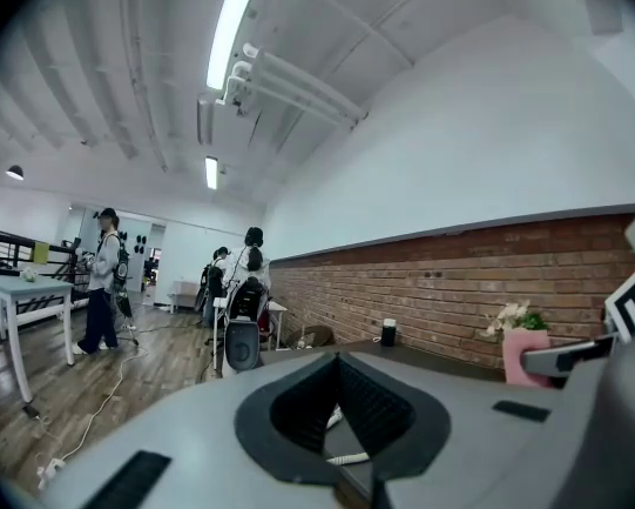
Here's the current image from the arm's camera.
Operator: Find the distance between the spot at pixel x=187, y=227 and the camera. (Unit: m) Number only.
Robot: 3.760
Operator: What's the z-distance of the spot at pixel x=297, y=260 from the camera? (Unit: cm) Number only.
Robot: 262.9
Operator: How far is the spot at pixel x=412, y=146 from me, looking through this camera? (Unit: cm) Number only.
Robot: 98.5
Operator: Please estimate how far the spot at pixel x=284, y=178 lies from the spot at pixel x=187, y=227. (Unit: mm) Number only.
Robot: 2606
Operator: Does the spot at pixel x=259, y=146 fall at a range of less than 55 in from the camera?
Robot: no
